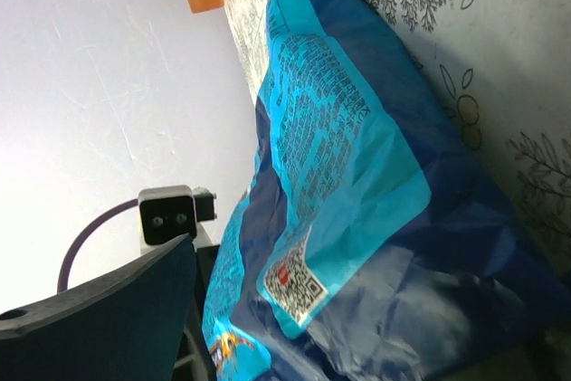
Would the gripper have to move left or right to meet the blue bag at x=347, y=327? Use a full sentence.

Compared with the jaws, the blue bag at x=347, y=327 is off to the right.

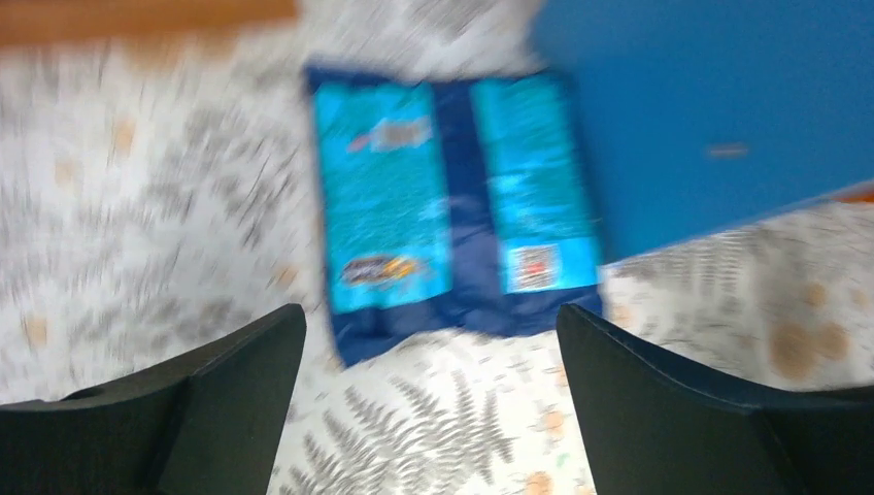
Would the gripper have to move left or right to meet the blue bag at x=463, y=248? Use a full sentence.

Compared with the jaws, the blue bag at x=463, y=248 is off to the right.

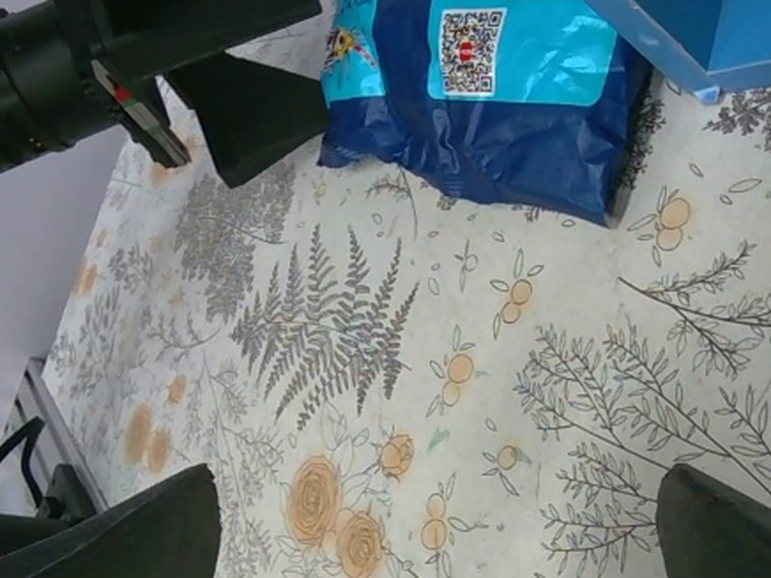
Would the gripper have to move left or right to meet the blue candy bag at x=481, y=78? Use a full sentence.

Compared with the jaws, the blue candy bag at x=481, y=78 is off to the right.

